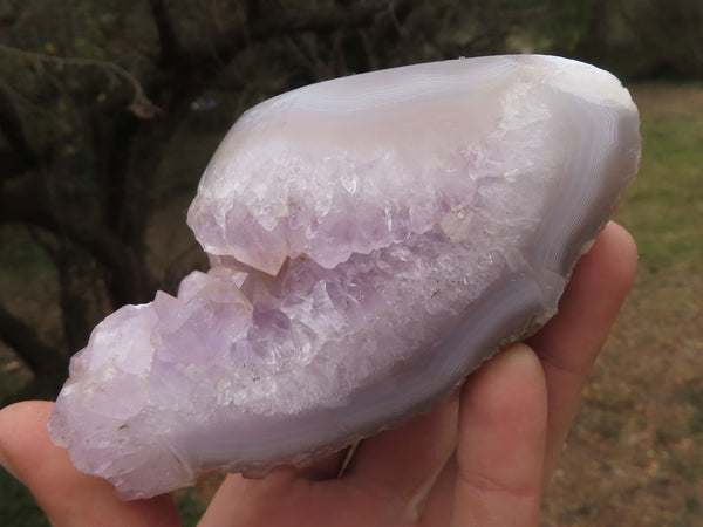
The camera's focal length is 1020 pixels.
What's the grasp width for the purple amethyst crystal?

6.3 cm

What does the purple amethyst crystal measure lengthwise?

12.0 cm

